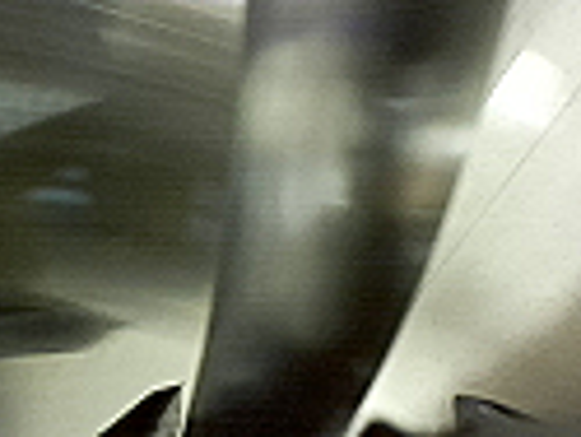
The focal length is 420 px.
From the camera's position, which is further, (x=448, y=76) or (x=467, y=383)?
(x=467, y=383)

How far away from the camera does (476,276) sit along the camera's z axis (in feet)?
2.410

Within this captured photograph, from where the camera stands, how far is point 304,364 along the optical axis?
0.271 ft

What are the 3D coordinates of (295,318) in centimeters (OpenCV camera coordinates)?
(0.1, 1.9, 7.9)

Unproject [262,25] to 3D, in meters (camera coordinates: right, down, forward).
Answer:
(-0.005, -0.032, 0.069)

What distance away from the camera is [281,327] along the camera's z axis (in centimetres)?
8.0

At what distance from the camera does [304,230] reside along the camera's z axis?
72mm

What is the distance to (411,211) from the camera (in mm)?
73

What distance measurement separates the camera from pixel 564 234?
0.700 meters

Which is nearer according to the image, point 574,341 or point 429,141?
point 429,141

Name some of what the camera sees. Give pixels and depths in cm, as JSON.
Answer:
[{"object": "steel handle", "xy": [323, 211], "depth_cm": 7.0}]

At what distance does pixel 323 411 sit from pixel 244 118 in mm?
61

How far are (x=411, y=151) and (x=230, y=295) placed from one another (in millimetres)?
42

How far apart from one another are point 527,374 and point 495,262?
229 mm

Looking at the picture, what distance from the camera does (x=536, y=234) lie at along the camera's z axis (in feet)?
2.282

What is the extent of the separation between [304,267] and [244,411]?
0.122ft

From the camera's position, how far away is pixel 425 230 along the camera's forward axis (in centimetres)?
7.7

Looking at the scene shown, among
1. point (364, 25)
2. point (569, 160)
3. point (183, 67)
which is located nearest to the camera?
point (364, 25)
